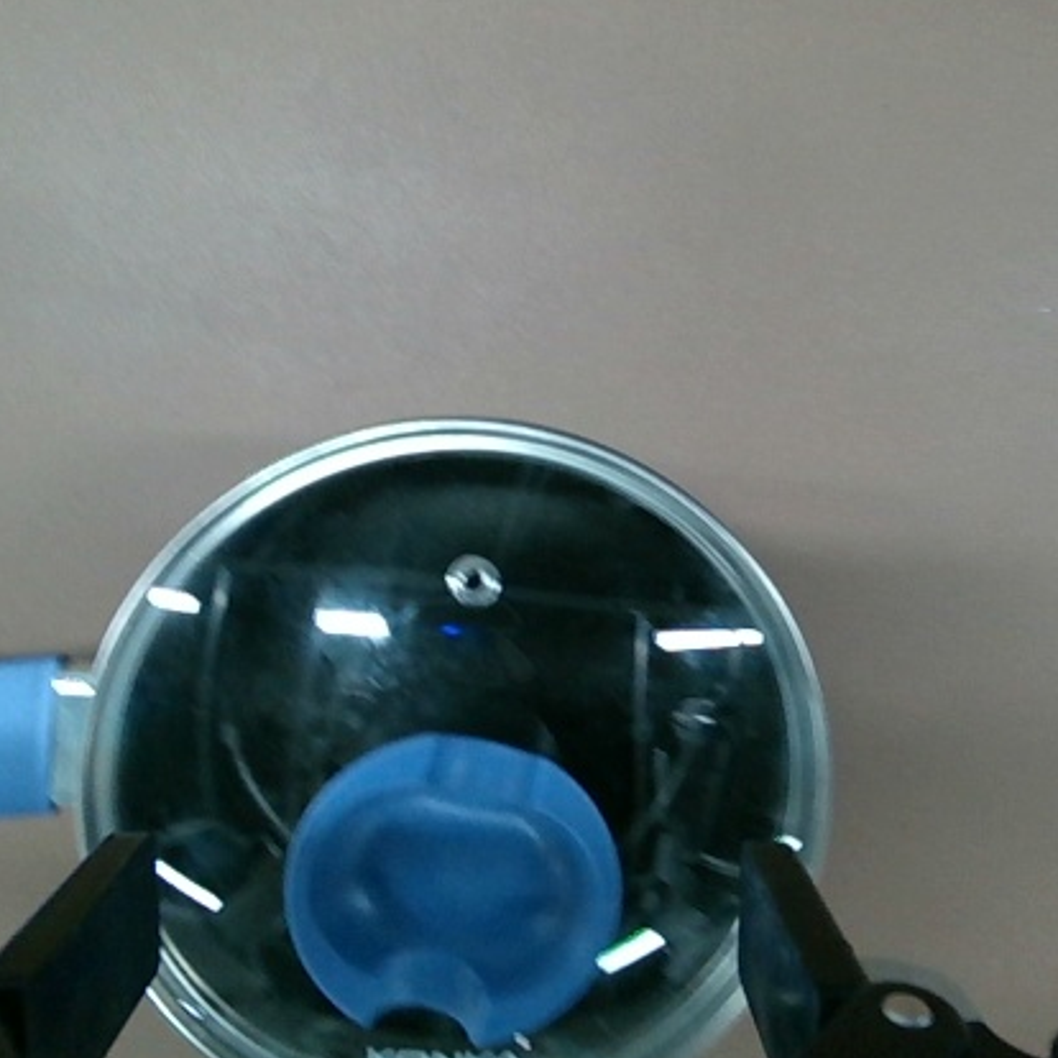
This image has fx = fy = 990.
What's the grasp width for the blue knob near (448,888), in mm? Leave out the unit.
63

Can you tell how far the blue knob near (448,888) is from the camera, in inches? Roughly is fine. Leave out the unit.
7

